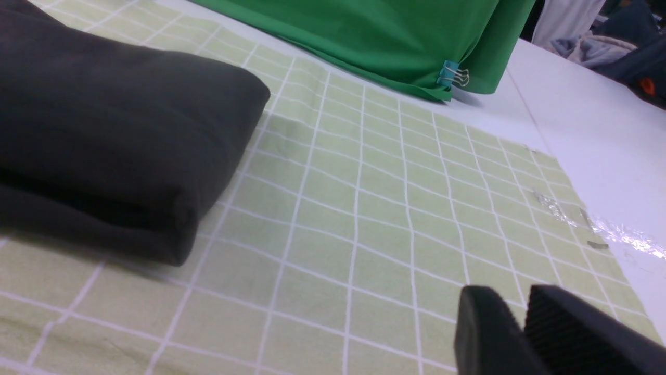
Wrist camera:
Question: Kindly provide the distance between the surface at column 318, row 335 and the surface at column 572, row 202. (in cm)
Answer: Around 41.1 cm.

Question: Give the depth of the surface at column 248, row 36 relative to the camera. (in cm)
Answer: Around 61.3 cm.

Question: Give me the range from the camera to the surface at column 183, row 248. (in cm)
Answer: Around 26.2 cm.

